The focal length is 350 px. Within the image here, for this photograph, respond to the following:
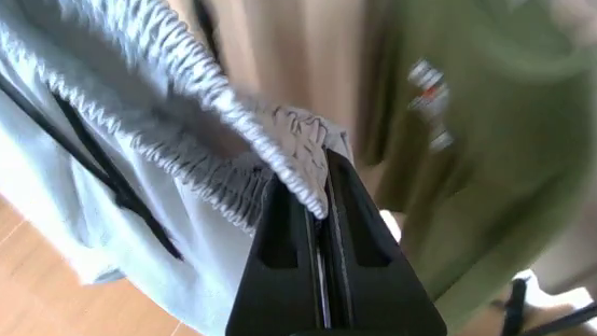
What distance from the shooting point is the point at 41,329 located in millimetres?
1060

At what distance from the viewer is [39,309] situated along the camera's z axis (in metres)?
1.095

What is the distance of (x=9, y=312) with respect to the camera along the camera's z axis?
109.7cm

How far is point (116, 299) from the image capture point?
1091 mm

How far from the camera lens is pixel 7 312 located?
43.20 inches

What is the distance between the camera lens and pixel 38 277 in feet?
3.801

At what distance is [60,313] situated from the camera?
1.082 metres

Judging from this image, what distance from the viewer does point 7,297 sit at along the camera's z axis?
3.698 ft

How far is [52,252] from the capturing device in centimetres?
120.7
